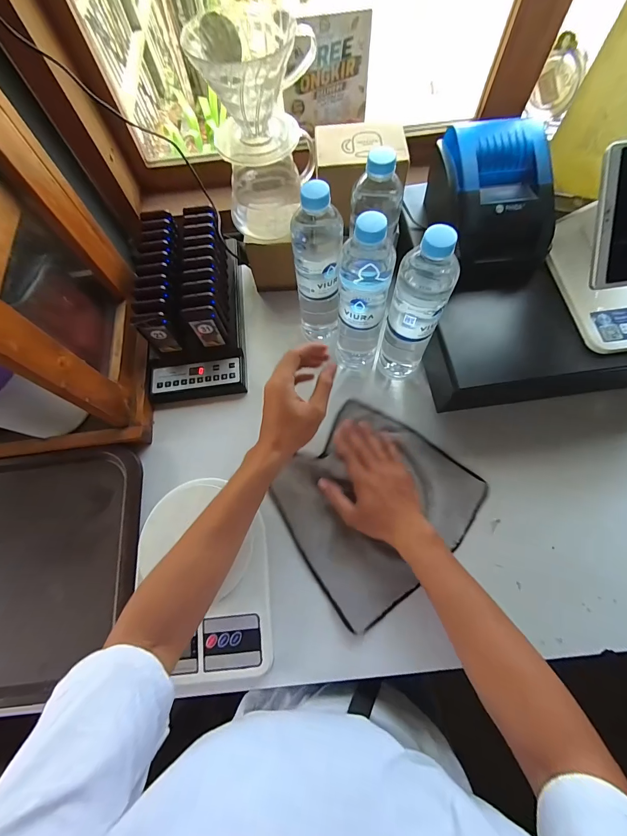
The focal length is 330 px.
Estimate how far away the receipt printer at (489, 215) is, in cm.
44.7
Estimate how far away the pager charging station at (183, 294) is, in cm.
51.5
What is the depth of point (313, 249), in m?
0.410
